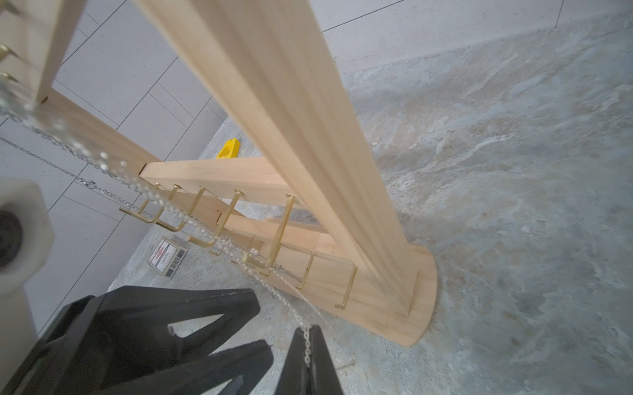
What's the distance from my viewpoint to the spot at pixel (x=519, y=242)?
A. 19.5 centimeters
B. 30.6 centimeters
A. 19.5 centimeters
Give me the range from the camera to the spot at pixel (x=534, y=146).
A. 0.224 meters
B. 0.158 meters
A. 0.224 meters
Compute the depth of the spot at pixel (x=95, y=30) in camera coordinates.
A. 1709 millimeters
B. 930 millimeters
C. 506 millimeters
C. 506 millimeters
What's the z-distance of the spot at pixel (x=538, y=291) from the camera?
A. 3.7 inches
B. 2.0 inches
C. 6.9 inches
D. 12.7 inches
C. 6.9 inches
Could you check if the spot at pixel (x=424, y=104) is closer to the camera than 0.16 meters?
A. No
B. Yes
A. No
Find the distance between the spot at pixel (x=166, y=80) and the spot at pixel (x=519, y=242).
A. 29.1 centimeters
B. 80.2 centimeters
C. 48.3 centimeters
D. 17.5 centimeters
B. 80.2 centimeters
